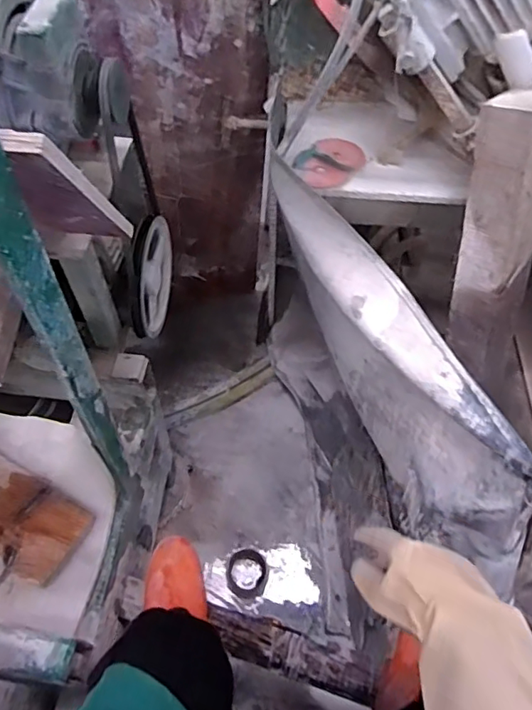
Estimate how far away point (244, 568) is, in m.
1.15
